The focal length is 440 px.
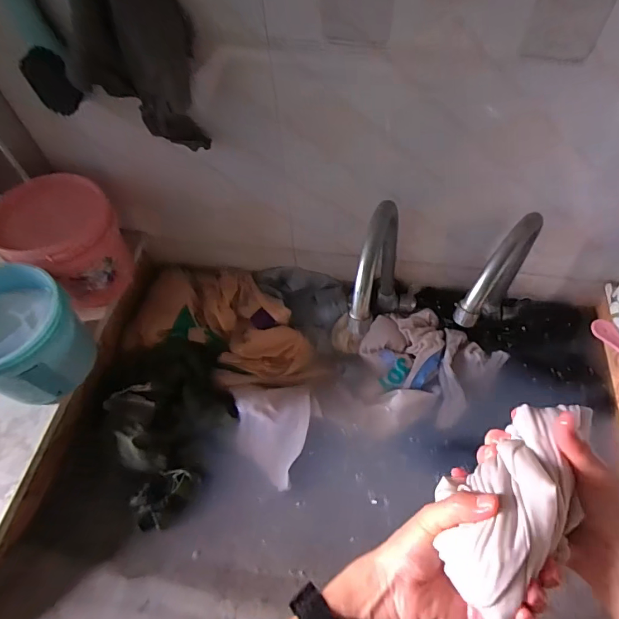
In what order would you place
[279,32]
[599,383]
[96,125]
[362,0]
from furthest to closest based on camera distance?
[599,383] > [96,125] > [279,32] > [362,0]

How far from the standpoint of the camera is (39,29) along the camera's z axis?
409 mm

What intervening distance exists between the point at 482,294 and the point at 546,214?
16.4 cm

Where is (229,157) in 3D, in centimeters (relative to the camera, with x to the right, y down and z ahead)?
(-9.2, -18.3, 53.0)

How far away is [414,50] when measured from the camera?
0.37 m

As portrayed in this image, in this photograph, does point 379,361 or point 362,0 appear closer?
point 362,0

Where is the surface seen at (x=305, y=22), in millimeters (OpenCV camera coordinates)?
(-1, -247, 368)

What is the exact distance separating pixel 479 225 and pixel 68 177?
49.0cm

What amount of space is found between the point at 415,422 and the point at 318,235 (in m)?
0.28

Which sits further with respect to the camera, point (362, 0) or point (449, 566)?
point (362, 0)

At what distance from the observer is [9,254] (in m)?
0.50

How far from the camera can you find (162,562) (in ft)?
1.65

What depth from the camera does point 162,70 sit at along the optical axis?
391 millimetres

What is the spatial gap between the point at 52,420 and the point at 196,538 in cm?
20.6

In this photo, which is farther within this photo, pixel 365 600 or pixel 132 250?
pixel 132 250

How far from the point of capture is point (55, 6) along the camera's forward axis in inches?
15.26

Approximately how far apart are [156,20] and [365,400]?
1.577 feet

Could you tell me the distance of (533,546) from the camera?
0.880 feet

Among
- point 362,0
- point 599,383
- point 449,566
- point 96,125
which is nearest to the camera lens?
point 449,566

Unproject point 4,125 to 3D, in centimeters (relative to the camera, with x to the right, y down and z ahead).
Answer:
(-33.2, -20.5, 51.3)

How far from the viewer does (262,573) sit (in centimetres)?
48.6

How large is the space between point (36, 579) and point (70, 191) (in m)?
0.41

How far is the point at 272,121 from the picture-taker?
1.543 ft
